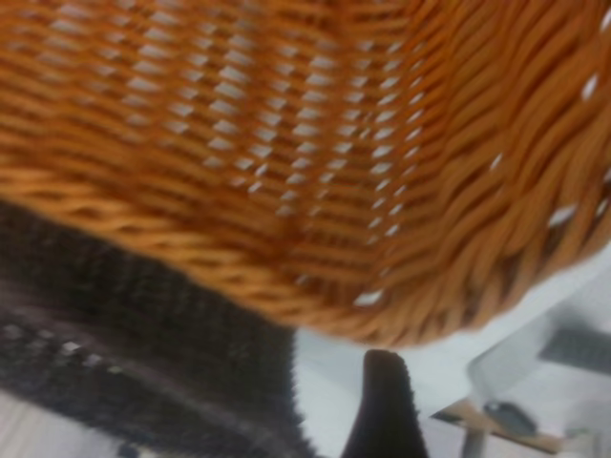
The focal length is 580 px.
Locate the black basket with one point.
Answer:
(143, 334)

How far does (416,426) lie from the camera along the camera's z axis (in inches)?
3.49

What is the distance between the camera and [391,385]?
0.102m

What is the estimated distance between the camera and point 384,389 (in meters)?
0.101

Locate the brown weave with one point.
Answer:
[286,143]

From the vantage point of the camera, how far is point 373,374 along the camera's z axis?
0.110m

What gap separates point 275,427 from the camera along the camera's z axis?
0.295m
